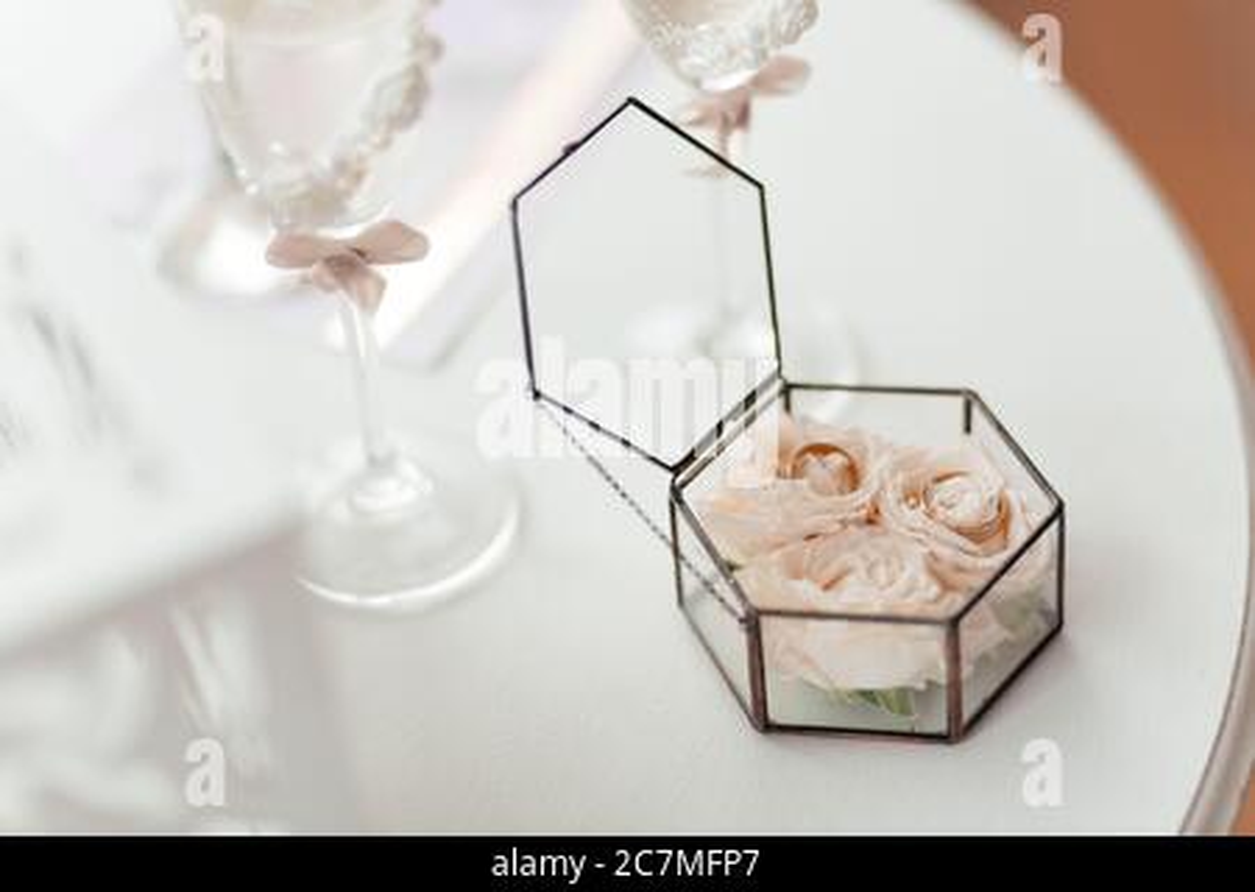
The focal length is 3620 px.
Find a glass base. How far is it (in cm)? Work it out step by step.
Position in the image: (405, 525)
Endpoints: (299, 558), (517, 494)
Size in pixels = √((517 - 299)² + (558 - 494)²) = 227 px
Physical size ≈ 6.4 cm
Distance = focal length × physical size / size in pixels = 3620 × 6.4 / 227 = 102.1 cm
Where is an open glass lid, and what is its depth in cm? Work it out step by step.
Position in the image: (645, 285)
Endpoints: (623, 104), (670, 466)
Size in pixels = √((670 - 623)² + (466 - 104)²) = 365 px
Physical size ≈ 10.6 cm
Distance = focal length × physical size / size in pixels = 3620 × 10.6 / 365 = 105.1 cm
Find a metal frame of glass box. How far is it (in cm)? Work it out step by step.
Position in the image: (723, 572)
Endpoints: (522, 193), (985, 712)
Size in pixels = √((985 - 522)² + (712 - 193)²) = 696 px
Physical size ≈ 18.0 cm
Distance = focal length × physical size / size in pixels = 3620 × 18.0 / 696 = 93.6 cm
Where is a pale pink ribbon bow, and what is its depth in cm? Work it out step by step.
Position in the image: (350, 257)
Endpoints: (269, 260), (425, 255)
Size in pixels = √((425 - 269)² + (260 - 255)²) = 156 px
Physical size ≈ 4.2 cm
Distance = focal length × physical size / size in pixels = 3620 × 4.2 / 156 = 97.5 cm
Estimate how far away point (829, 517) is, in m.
0.923
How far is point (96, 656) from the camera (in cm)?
97.6
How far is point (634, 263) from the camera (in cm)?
108.0
